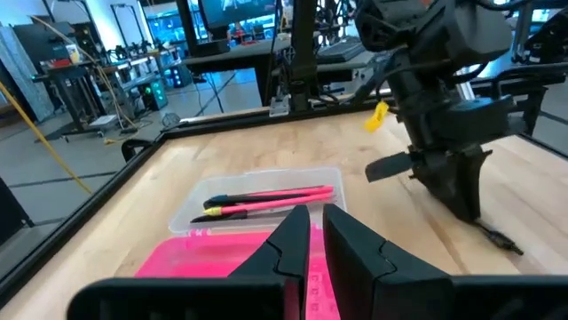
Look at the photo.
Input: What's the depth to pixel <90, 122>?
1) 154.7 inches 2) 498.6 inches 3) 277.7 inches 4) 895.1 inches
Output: 1) 154.7 inches
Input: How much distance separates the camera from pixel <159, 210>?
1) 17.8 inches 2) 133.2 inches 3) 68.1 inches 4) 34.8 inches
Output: 1) 17.8 inches
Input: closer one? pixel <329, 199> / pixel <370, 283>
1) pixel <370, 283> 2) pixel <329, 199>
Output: 1) pixel <370, 283>
